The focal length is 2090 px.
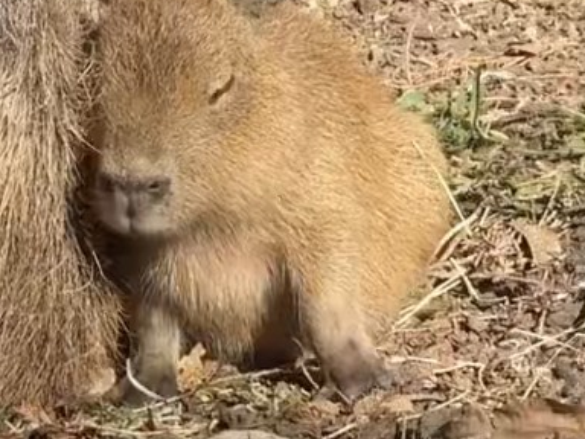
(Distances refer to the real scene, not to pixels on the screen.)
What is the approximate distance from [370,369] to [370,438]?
0.51ft

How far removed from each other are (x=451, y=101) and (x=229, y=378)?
908 mm

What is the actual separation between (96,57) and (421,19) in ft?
4.47

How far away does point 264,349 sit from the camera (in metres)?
3.17

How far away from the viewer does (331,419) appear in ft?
9.73

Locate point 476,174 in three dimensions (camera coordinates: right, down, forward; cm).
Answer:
(31, -8, 361)

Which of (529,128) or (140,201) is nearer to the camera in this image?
(140,201)

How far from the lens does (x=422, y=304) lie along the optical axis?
3.28m

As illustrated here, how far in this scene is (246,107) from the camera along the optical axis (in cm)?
293

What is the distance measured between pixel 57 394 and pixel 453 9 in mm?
1485

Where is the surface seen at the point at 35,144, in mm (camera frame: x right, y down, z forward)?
(-361, -106, 2924)

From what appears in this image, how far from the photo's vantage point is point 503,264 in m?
3.37

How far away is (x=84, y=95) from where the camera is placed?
294cm

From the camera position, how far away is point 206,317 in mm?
3055

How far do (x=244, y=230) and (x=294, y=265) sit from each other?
0.10 metres

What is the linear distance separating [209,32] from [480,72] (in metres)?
1.13

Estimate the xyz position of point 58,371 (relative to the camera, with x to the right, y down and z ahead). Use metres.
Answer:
(-0.34, 0.22, 3.03)

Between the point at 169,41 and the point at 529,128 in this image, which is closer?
the point at 169,41

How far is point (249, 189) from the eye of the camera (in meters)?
2.93

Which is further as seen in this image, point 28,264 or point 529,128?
point 529,128

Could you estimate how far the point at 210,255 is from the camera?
9.87 feet
